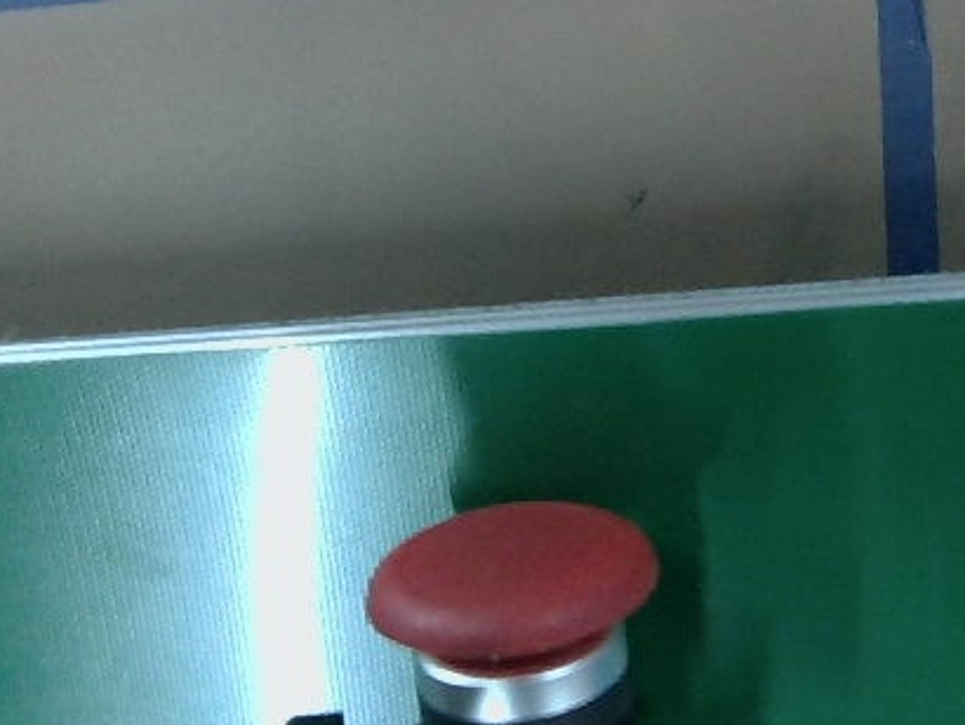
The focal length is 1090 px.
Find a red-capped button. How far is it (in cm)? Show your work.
Location: (502, 587)
Endpoints: (367, 599), (655, 575)
Span in the image = √((655 − 367)² + (599 − 575)²) = 289 px
Physical span ≈ 3.9 cm
Distance from the camera = focal length × physical span ÷ span in the image = 1090 × 3.9 ÷ 289 = 14.7 cm
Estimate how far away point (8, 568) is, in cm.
17.8
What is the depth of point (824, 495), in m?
0.16
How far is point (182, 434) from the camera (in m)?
0.17
